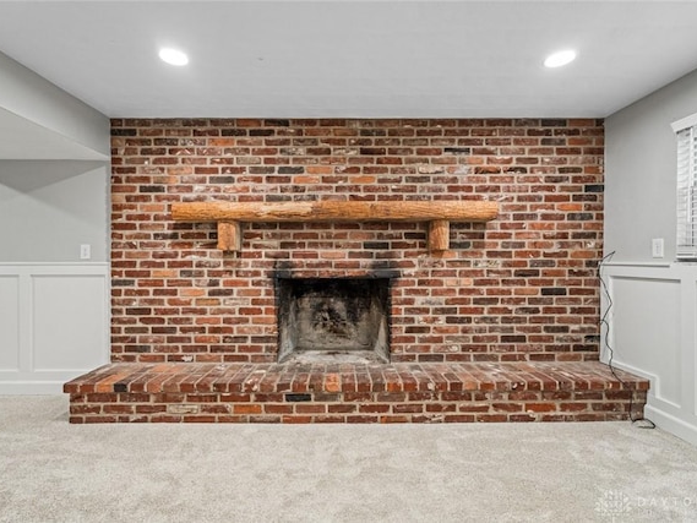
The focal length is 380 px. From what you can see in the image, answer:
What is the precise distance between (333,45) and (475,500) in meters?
2.05

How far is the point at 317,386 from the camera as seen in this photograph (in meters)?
2.25

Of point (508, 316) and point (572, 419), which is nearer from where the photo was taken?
point (572, 419)

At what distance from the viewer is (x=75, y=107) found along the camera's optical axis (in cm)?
228

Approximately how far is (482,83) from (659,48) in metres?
0.78

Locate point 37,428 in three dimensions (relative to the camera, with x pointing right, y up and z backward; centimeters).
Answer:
(-179, -96, -215)

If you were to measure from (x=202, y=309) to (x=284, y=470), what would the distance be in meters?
1.33

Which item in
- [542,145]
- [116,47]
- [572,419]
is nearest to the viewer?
[116,47]

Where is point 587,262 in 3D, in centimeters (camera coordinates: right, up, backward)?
(167, -1, -271)

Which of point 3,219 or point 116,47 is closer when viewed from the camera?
point 116,47

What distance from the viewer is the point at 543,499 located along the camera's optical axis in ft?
5.13

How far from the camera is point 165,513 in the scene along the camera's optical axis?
145cm

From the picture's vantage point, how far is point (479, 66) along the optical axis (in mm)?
1970

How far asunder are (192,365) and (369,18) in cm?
230

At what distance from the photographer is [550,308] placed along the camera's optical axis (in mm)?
2714

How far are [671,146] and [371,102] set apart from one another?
5.67 ft

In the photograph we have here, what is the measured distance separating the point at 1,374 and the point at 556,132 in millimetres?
4294

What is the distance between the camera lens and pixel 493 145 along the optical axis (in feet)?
8.83

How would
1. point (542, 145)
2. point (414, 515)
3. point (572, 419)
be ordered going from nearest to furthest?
point (414, 515) < point (572, 419) < point (542, 145)

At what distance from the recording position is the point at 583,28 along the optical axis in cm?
166

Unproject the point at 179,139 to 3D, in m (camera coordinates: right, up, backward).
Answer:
(-1.18, 0.86, -2.64)

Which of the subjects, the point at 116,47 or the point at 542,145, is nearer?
the point at 116,47

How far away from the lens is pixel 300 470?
175 cm
